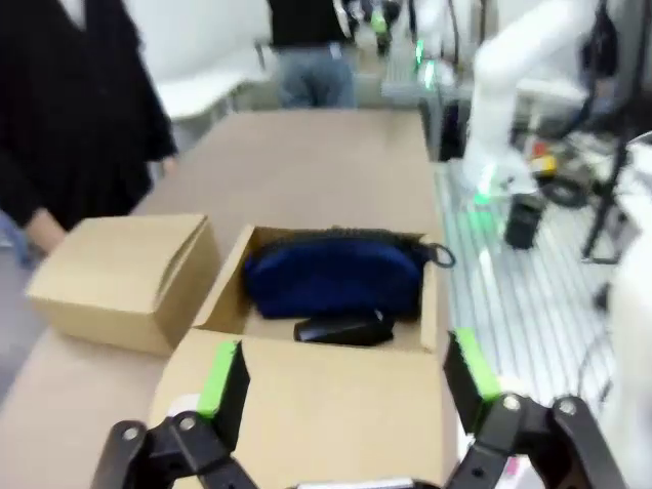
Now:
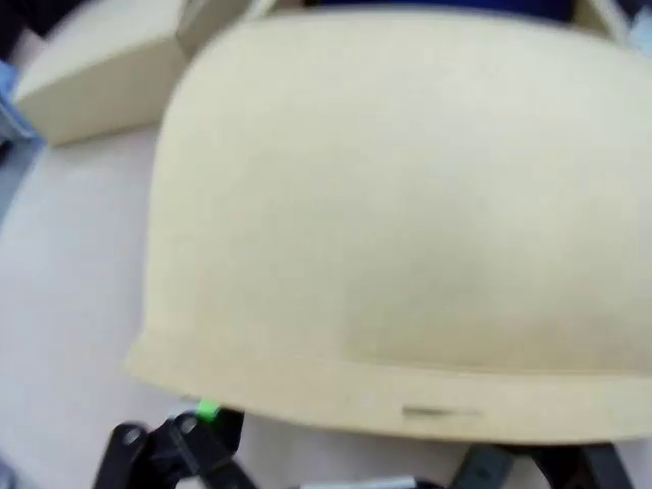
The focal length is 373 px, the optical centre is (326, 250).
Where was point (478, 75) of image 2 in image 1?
[307, 389]
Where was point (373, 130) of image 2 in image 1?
[247, 421]
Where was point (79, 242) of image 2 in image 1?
[84, 418]
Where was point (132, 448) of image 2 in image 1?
on the gripper
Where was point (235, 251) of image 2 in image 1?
hidden
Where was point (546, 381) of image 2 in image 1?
out of view
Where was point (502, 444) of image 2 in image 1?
on the gripper
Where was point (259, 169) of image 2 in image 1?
hidden
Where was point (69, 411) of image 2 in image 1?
out of view
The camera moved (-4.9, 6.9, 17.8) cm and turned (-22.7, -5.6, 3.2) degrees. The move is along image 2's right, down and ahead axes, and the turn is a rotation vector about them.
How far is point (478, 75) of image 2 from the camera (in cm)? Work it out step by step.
In image 1: (307, 389)
Lens distortion: too large to triangulate
Depth by eye ≈ 14.0 cm
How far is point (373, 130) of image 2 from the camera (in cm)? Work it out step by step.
In image 1: (247, 421)
Lens distortion: too large to triangulate
Depth by eye ≈ 13.6 cm
